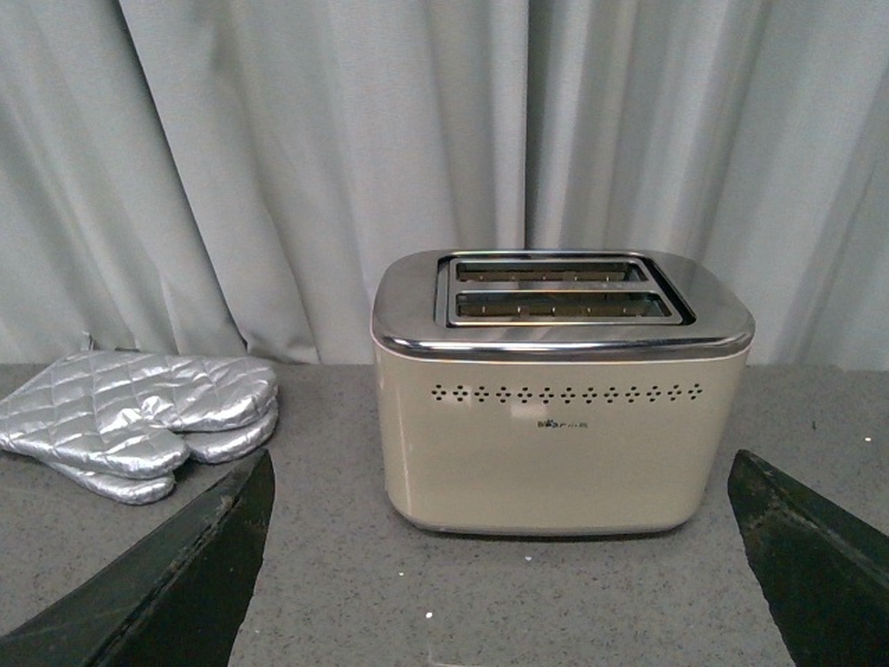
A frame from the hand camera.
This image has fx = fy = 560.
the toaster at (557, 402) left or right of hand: right
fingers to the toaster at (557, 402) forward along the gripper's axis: 8 inches
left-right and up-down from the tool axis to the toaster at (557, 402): 2 inches to the right, 5 inches down
